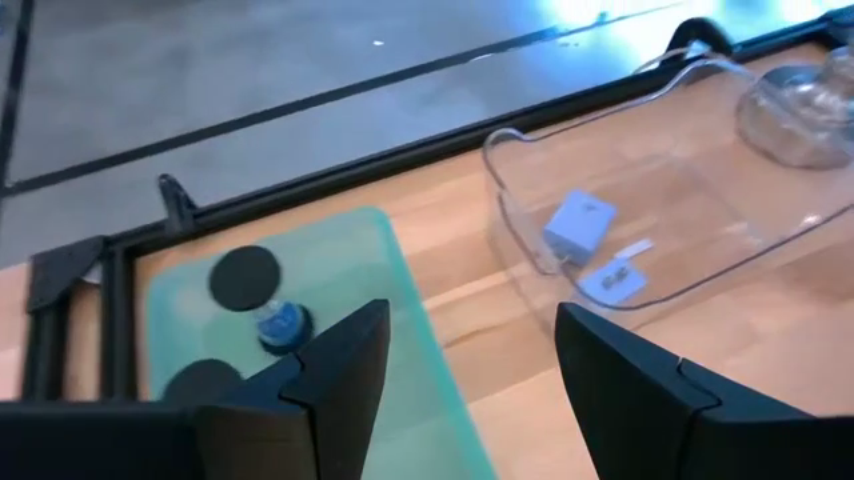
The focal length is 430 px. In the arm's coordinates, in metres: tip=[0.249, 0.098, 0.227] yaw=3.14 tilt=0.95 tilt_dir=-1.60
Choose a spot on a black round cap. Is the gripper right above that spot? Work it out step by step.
Black round cap: at (244, 279)
Going straight down, the gripper lands at: (438, 460)
Gap right in the picture ≈ -0.127 m
Gap up in the picture ≈ 0.093 m
Picture right, in the arm's axes = (cos(yaw), sin(yaw)) = (cos(3.14), sin(3.14)) = (-1.000, 0.002)
Picture up, in the arm's axes = (-sin(yaw), cos(yaw)) = (-0.002, -1.000)
Move = gap right × picture right + gap up × picture up = -0.127 × (-1.000, 0.002) + 0.093 × (-0.002, -1.000) = (0.127, -0.093) m
Target = tip + move = (0.249, 0.098) + (0.127, -0.093) = (0.376, 0.005) m
Length of the move = √(0.127² + (-0.093)²) = 0.157 m
Lined up (within 0.02 m)? 0.157 ≥ 0.02, so no
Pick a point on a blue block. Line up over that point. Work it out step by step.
Blue block: at (577, 228)
Going straight down, the gripper lands at: (438, 460)
Gap right in the picture ≈ 0.122 m
Gap up in the picture ≈ 0.177 m
Picture right, in the arm's axes = (cos(yaw), sin(yaw)) = (cos(3.14), sin(3.14)) = (-1.000, 0.002)
Picture up, in the arm's axes = (-sin(yaw), cos(yaw)) = (-0.002, -1.000)
Move = gap right × picture right + gap up × picture up = 0.122 × (-1.000, 0.002) + 0.177 × (-0.002, -1.000) = (-0.122, -0.177) m
Target = tip + move = (0.249, 0.098) + (-0.122, -0.177) = (0.127, -0.079) m
Length of the move = √((-0.122)² + (-0.177)²) = 0.215 m
Lined up before the move (within 0.02 m)? 0.215 ≥ 0.02, so no
